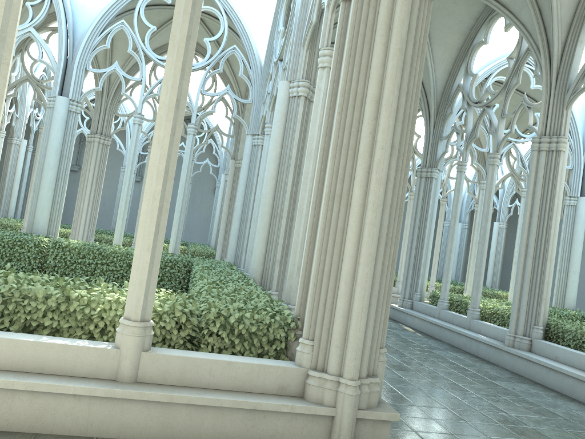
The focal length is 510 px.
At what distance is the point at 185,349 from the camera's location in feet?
14.1

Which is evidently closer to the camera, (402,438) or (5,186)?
(402,438)

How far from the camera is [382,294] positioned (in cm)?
413

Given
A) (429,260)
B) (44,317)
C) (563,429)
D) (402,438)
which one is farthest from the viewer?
(429,260)

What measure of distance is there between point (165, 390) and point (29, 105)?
20056 mm

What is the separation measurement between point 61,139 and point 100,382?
30.2ft

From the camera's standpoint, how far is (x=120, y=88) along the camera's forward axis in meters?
16.4

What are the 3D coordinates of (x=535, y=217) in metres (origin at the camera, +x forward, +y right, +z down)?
(8.78, 4.21, -0.03)

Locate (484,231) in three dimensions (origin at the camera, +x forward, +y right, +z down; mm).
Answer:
(10527, 3983, 243)

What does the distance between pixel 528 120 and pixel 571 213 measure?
19.3 feet

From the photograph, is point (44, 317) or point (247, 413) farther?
point (44, 317)

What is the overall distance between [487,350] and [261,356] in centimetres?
616

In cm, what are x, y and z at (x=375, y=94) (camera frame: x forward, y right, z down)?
(405, 66, -100)

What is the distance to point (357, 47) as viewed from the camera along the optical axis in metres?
4.18

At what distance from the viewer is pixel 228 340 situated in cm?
428

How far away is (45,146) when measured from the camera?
11.5 meters

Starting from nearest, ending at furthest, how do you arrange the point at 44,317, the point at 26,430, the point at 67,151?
1. the point at 26,430
2. the point at 44,317
3. the point at 67,151

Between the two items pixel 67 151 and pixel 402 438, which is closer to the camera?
pixel 402 438

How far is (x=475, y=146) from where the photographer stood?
13.7m

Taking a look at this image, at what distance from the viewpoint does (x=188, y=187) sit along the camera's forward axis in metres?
16.8

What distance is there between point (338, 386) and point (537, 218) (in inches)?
251

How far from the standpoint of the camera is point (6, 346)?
141 inches

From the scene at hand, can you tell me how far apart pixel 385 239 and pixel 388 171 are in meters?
0.55
